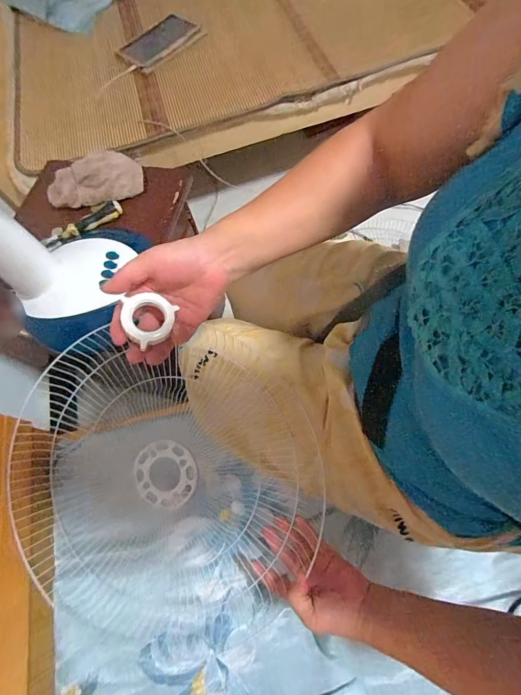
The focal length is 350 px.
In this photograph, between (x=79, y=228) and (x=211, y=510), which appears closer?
(x=211, y=510)

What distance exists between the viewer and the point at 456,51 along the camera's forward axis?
0.271 m

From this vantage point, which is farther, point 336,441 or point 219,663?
point 219,663

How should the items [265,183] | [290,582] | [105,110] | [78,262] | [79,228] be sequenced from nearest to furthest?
1. [290,582]
2. [78,262]
3. [79,228]
4. [105,110]
5. [265,183]

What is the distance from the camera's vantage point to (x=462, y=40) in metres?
0.265

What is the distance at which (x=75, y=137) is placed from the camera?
97.2 centimetres

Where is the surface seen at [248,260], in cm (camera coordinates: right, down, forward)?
(-1.2, -8.6, 34.7)

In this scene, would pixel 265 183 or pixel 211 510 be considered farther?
pixel 265 183

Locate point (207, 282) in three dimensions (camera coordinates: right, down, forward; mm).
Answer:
(-51, -63, 340)

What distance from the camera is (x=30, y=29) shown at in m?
1.081

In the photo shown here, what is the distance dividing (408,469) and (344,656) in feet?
0.975

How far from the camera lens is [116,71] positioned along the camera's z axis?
98.2 centimetres

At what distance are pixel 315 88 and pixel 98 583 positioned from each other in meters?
1.137

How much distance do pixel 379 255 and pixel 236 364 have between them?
10.21 inches

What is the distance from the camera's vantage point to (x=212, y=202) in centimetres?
124.6

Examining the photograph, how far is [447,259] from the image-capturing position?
0.256 m

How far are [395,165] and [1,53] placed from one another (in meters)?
1.378

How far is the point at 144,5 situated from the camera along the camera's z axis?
1.104m

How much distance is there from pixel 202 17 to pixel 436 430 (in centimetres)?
148.7

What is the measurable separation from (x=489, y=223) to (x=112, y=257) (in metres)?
0.508

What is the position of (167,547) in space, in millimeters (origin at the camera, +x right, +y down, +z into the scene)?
(-139, 299, 525)

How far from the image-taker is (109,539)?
20.92 inches

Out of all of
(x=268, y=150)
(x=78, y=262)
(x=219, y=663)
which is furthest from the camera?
(x=268, y=150)
